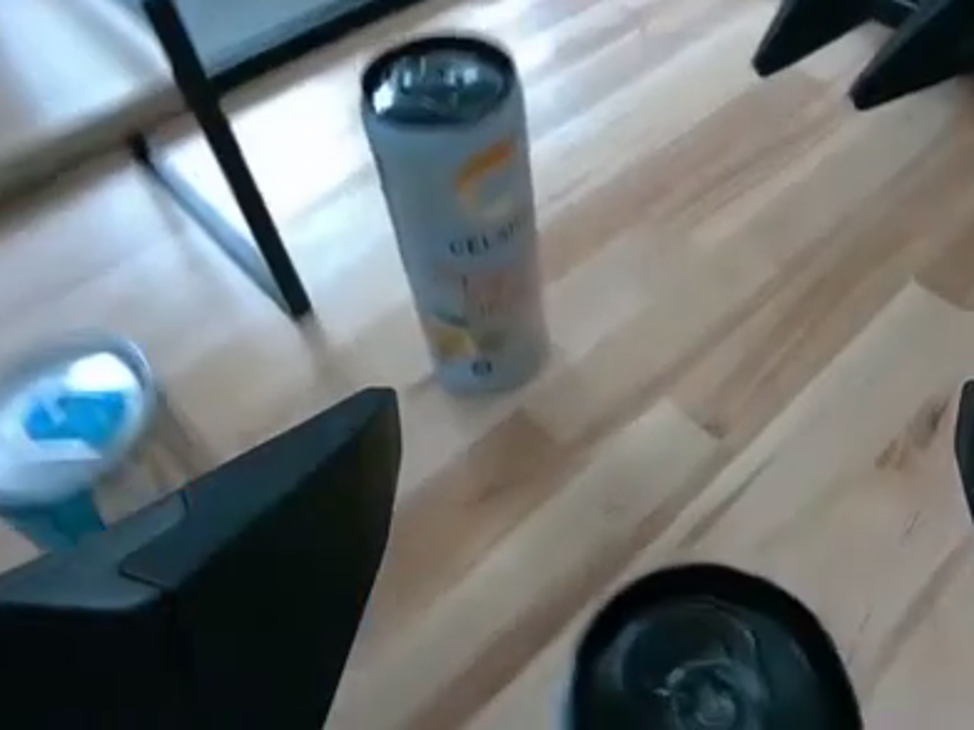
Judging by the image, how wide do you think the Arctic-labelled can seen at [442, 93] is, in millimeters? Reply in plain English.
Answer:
53 mm, roughly.
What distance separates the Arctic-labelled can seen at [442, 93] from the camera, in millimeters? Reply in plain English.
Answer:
Looks like 275 mm.
